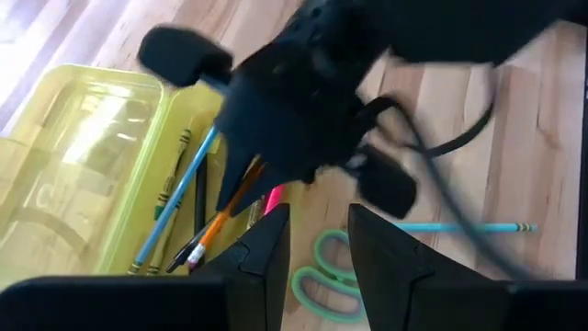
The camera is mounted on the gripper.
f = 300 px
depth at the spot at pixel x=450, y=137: 31.8 centimeters
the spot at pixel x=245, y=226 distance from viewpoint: 28.0 centimeters
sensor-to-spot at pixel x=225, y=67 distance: 18.6 centimeters
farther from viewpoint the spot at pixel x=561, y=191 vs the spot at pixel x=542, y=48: the spot at pixel x=542, y=48
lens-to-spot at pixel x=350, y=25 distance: 14.8 centimeters
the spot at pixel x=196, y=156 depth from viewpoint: 28.2 centimeters
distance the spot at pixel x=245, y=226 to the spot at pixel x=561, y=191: 32.4 centimeters
